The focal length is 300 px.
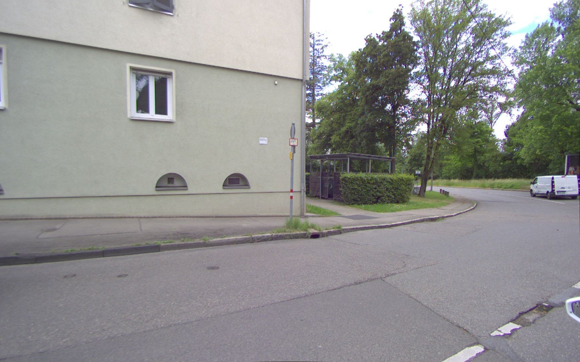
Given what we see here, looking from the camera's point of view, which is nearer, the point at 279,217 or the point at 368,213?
the point at 279,217

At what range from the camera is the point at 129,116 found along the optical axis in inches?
333

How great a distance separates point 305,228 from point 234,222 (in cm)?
202

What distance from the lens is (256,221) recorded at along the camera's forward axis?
8.89 metres

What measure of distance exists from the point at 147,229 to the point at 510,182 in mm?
47241

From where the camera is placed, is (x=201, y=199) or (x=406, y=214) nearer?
(x=201, y=199)

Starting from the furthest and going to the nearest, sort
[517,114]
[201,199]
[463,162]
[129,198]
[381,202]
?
[463,162]
[517,114]
[381,202]
[201,199]
[129,198]

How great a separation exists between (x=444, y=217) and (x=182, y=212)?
34.2 ft

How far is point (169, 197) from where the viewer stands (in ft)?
29.8

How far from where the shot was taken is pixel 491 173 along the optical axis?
55.1 m

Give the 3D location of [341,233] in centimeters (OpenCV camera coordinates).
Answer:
(144, 140, 862)

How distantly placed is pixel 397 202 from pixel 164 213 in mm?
12257

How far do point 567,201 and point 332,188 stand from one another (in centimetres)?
1661

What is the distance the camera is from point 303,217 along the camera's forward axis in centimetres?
904

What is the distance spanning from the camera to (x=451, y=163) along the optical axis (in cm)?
5952

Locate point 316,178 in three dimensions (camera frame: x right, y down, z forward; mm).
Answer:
(1673, -317, 20496)

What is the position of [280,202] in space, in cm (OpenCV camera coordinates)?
(-44, 66, 1073)

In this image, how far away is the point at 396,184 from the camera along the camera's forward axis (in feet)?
58.2

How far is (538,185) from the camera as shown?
26.8 m

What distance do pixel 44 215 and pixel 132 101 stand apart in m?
3.67

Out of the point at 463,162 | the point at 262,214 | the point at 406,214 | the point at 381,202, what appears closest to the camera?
the point at 262,214

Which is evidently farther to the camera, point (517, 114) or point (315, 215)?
point (517, 114)

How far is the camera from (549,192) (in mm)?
24819
